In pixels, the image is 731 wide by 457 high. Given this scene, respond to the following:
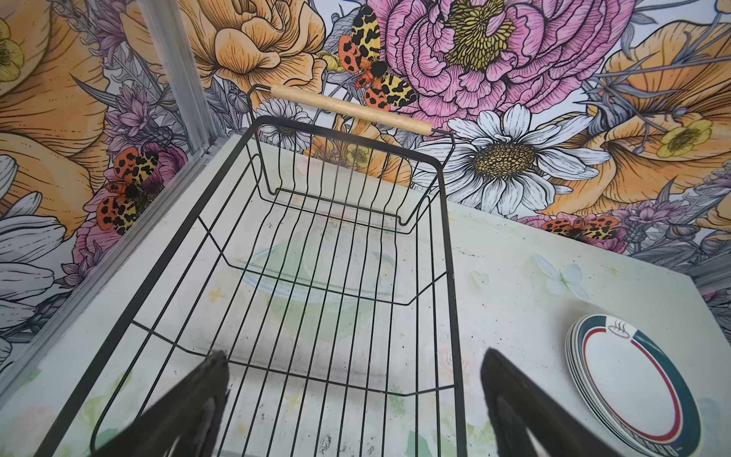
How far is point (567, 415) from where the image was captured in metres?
0.065

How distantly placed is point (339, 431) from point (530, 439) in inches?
12.54

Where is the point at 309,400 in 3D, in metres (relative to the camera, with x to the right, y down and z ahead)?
(-0.061, 0.223, 0.338)

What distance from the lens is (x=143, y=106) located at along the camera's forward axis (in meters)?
0.444

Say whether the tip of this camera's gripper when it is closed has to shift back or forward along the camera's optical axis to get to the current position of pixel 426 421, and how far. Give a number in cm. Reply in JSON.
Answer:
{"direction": "forward", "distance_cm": 25.5}

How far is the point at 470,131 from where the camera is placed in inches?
18.64

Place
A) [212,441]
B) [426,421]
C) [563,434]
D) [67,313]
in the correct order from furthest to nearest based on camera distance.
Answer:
[67,313]
[426,421]
[212,441]
[563,434]

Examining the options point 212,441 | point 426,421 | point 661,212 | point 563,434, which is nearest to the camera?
point 563,434

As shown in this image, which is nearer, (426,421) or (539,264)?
(426,421)

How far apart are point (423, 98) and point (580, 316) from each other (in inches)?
18.82

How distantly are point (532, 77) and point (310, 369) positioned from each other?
1.712ft

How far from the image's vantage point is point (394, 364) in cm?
38.1

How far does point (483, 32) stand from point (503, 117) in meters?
0.136

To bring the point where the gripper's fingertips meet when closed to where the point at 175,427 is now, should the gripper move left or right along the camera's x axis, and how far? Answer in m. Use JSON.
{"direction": "left", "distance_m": 0.046}

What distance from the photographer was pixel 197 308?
379 mm

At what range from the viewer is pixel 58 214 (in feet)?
1.170

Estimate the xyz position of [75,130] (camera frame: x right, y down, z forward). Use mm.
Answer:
(-385, -114, 351)

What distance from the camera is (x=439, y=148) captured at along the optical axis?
0.513 m

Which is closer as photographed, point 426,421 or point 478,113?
point 426,421

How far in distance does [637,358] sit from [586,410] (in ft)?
0.415

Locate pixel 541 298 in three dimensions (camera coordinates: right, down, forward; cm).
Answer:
(35.3, 14.0, 48.8)

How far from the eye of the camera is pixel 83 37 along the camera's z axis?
1.097 ft

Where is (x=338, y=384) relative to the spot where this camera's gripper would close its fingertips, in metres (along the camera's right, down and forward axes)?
(-0.023, 0.161, 0.259)

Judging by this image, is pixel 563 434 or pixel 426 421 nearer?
pixel 563 434

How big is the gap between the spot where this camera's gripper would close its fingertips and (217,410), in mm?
47

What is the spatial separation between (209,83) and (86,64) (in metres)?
0.198

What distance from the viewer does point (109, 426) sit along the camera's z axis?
29.4cm
